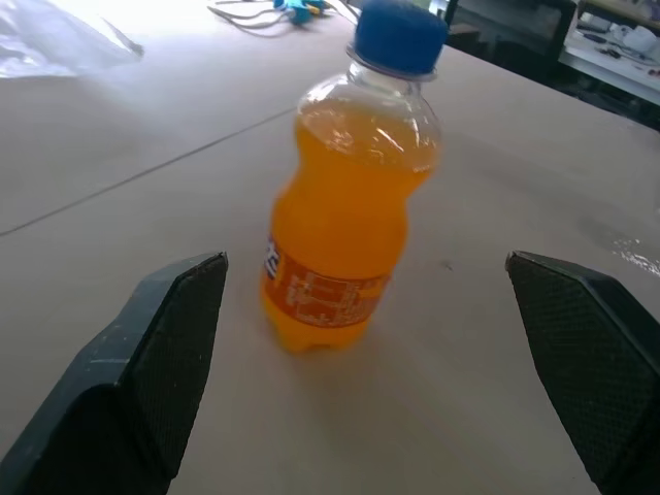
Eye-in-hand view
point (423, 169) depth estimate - 141 millimetres
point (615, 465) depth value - 64 millimetres
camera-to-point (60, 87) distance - 317 millimetres
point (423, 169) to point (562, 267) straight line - 69 millimetres
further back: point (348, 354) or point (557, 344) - point (348, 354)
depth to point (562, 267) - 81 millimetres
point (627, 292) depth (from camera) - 71 millimetres
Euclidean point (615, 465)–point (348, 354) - 132 millimetres
